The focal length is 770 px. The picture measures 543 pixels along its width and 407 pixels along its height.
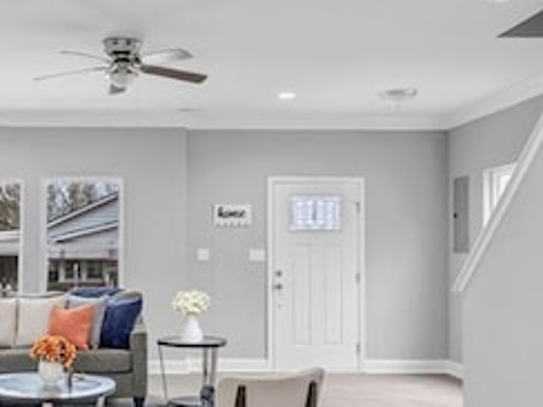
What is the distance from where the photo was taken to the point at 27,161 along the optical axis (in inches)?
304

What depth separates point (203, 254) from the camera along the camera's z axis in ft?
26.6

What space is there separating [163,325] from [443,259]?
120 inches

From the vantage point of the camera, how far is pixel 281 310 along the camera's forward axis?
8183 millimetres

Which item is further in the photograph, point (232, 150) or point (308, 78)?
point (232, 150)

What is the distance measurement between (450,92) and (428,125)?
129 centimetres

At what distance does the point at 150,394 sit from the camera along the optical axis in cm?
663

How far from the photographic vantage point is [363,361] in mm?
8323

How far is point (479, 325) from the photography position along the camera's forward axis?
5.36m

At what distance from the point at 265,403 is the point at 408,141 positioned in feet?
19.0

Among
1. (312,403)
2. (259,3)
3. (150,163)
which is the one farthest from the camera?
(150,163)

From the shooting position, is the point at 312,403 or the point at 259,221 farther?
the point at 259,221

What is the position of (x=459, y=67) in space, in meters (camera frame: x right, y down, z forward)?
(1.39, -1.02, 6.36)

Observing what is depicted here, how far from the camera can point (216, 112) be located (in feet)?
26.2

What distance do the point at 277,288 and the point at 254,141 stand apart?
1569 mm

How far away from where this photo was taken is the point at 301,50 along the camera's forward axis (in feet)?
18.4

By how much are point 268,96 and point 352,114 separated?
4.48ft

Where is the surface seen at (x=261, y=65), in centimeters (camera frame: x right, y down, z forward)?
(-10, -104, 602)

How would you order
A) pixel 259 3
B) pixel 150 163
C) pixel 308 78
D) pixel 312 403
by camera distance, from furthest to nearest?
pixel 150 163 > pixel 308 78 > pixel 259 3 > pixel 312 403

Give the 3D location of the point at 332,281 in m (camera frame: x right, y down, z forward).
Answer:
(0.61, 0.83, 8.34)

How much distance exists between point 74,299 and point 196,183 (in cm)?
216

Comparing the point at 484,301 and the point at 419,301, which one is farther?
the point at 419,301

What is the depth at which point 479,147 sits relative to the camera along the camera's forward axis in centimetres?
795
